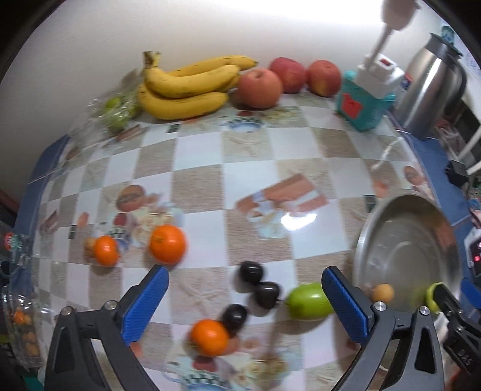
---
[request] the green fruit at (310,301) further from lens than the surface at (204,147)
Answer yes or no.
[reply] No
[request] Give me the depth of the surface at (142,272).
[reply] 0.180 m
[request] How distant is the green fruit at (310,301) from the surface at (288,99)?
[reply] 0.315 m
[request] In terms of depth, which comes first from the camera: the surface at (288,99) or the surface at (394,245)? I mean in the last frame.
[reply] The surface at (394,245)
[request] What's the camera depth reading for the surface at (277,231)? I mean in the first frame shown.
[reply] 0.191 m
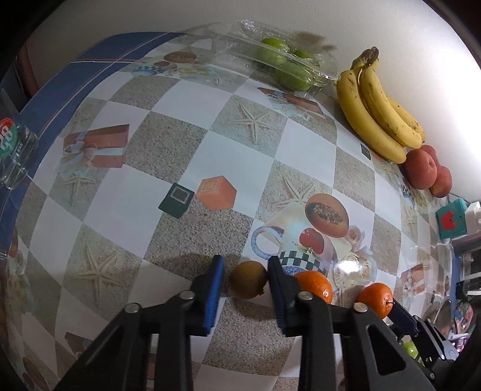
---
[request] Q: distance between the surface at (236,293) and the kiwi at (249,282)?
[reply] 0.014 m
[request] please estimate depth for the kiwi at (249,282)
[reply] 0.111 m
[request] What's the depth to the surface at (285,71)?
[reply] 0.183 m
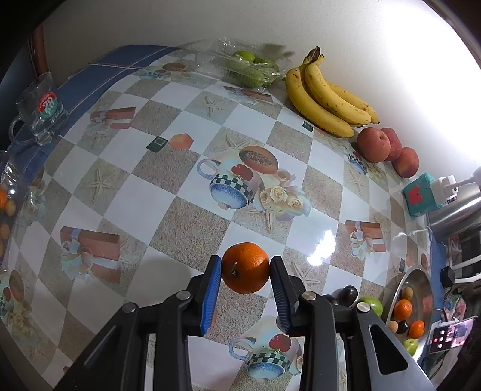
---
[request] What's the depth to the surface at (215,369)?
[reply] 0.134 m
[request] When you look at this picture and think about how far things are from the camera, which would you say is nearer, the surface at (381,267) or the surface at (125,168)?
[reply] The surface at (125,168)
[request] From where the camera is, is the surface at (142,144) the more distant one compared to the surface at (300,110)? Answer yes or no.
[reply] No
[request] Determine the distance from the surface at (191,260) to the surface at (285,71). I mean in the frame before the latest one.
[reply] 0.242 m
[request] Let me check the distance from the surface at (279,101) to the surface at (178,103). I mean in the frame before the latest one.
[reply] 0.119 m
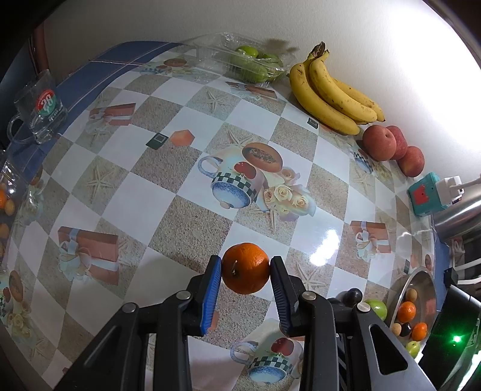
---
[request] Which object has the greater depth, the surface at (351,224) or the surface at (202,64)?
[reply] The surface at (202,64)
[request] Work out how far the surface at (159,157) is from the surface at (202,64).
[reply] 0.254 m
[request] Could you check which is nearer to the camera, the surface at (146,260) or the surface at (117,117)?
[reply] The surface at (146,260)
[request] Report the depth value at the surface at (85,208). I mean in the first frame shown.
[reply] 0.218 m
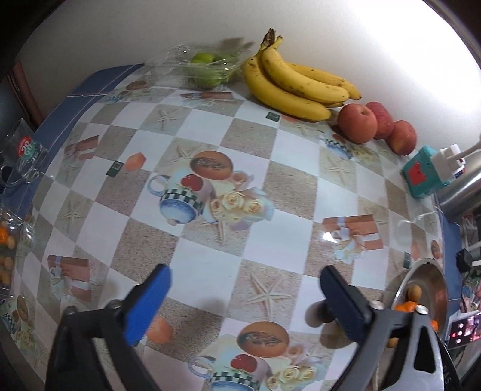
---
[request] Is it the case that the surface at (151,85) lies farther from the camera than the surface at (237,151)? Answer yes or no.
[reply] Yes
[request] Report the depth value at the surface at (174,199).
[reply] 0.193 m
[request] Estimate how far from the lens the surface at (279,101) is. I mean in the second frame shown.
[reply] 0.193 m
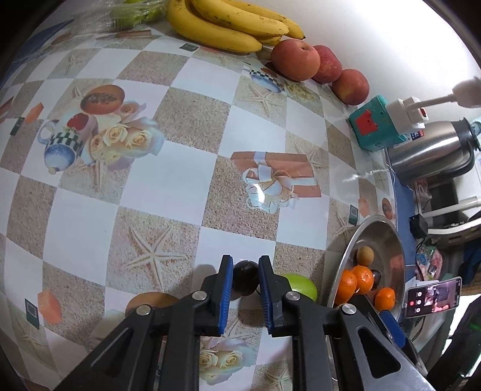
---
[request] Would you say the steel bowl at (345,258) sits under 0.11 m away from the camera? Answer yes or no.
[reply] No
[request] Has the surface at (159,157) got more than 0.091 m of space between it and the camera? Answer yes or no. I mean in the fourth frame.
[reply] Yes
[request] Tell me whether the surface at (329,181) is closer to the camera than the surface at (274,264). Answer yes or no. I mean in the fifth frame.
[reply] No
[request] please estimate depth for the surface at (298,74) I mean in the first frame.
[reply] 0.253 m
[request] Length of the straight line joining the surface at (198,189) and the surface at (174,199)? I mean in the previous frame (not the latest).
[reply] 0.029 m
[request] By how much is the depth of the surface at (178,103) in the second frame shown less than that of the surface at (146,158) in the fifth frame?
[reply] 0.052 m
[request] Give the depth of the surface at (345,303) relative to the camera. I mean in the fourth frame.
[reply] 0.175 m
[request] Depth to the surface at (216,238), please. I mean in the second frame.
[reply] 0.134 m
